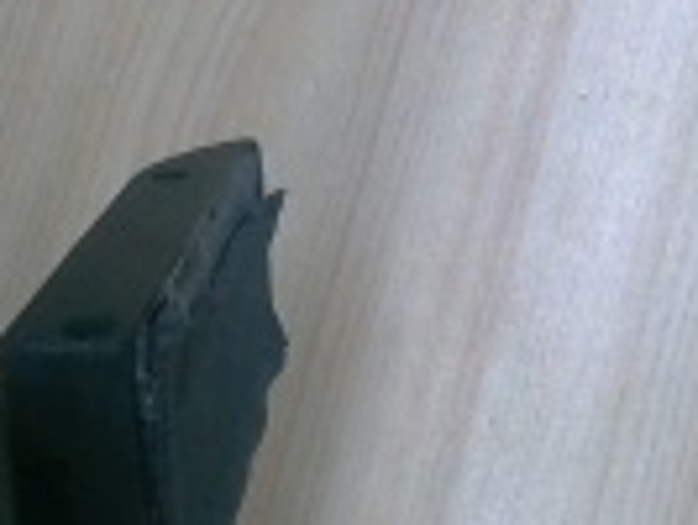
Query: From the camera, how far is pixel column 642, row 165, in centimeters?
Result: 19.2 cm
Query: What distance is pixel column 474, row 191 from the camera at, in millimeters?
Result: 189 mm
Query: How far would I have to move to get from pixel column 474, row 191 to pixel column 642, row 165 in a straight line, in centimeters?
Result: 3.0 cm
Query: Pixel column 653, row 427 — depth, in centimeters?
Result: 19.0 cm
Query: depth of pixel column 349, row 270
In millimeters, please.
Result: 186 mm
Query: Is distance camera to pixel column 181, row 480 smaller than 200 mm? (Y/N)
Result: Y
